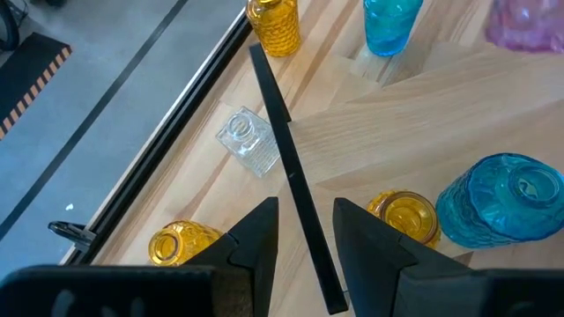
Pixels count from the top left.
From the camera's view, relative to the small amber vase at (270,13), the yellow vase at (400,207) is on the right.
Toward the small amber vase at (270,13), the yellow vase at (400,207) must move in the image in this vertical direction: up.
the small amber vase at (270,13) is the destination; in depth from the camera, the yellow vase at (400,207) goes farther
